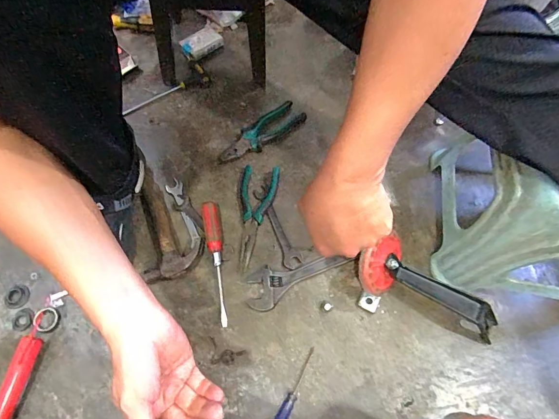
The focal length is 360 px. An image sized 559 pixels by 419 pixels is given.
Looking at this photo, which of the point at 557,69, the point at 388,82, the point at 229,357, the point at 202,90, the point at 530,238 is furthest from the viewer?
the point at 202,90

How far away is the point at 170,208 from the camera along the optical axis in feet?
2.079

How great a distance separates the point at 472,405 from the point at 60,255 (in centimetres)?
58.0

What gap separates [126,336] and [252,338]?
0.826 feet

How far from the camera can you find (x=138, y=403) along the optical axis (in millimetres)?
323

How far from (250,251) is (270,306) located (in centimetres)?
9.7

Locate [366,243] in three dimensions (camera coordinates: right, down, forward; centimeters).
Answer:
(9.2, 3.6, 39.5)

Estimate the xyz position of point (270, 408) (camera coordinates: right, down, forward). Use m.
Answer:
(-0.014, 0.284, 0.518)

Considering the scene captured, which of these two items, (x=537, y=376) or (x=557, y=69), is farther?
(x=537, y=376)

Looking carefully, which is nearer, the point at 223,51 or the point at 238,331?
the point at 238,331

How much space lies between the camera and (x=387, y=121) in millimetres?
322

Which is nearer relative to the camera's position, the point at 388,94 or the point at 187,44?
the point at 388,94

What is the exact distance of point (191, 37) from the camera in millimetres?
782

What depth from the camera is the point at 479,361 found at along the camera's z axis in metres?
0.565

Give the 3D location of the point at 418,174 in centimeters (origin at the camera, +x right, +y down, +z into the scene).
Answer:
(26.6, -6.9, 72.2)

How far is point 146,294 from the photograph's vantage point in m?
0.368

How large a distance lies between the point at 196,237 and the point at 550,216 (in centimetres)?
49.1

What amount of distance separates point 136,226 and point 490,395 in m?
0.607

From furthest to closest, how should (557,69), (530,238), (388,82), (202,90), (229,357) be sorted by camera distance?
(202,90), (229,357), (530,238), (557,69), (388,82)

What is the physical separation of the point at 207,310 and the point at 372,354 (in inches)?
10.27

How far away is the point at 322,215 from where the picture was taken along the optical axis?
379 millimetres

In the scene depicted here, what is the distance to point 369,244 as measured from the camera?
0.396m

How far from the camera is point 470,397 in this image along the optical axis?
547 millimetres
